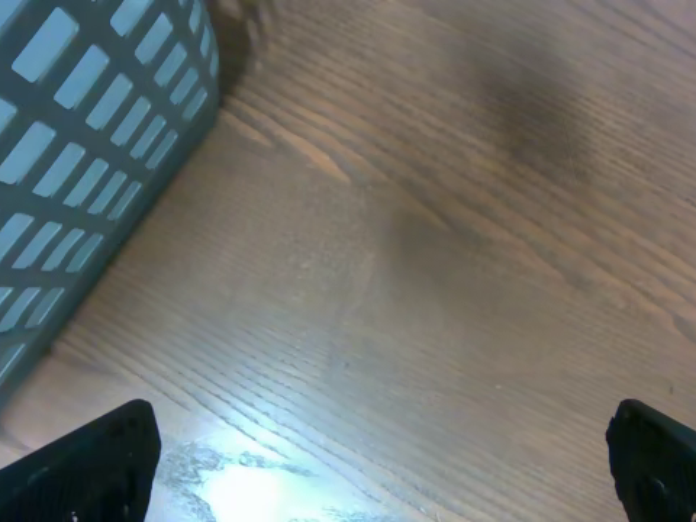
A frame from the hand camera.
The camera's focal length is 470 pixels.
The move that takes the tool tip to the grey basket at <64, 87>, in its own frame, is 11.9cm left, 5.4cm up and 11.7cm forward.
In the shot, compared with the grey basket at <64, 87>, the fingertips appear lower.
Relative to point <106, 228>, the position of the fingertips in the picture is lower.
